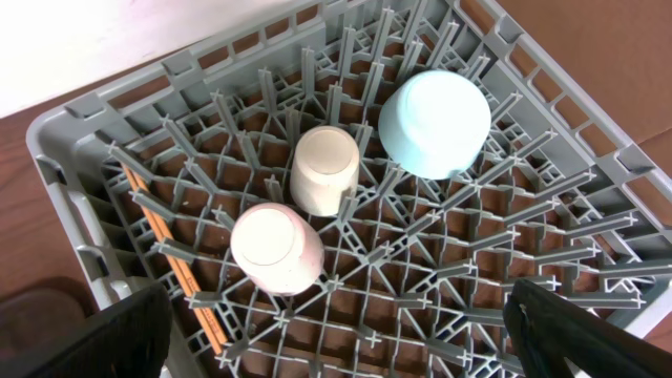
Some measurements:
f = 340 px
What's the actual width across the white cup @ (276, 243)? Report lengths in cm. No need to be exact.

6

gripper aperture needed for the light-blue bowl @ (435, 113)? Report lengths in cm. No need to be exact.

11

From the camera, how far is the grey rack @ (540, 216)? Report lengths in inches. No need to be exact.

15

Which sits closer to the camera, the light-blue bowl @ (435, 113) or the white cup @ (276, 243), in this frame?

white cup

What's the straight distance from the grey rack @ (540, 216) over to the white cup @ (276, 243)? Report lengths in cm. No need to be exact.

31

